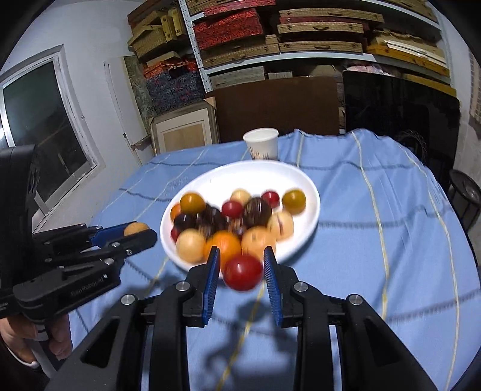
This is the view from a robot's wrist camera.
Does the red tomato @ (243, 272) miss out on being the less distant of it and the white paper cup from the lens?

no

If the red tomato @ (243, 272) and the white paper cup were towed in a line straight toward the camera, would the white paper cup be in front?

no

Which half of the photo, left or right, would you crop off to keep the part of the blue checked cloth @ (388, 220)?

left

Could the robot's hand more easily wrap fully around the red tomato @ (243, 272) than around the white paper cup?

yes

